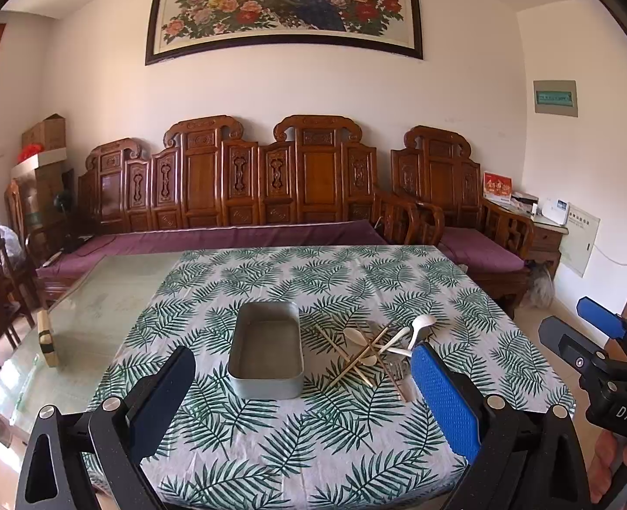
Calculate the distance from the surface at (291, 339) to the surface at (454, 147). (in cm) 168.7 cm or so.
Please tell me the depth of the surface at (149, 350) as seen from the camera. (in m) That's 0.454 m.
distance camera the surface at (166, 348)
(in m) It's about 0.466 m away.
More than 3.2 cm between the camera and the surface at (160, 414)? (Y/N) Y
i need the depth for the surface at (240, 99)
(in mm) The camera is 1384 mm from the surface at (240, 99).
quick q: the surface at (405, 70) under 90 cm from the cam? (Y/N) N
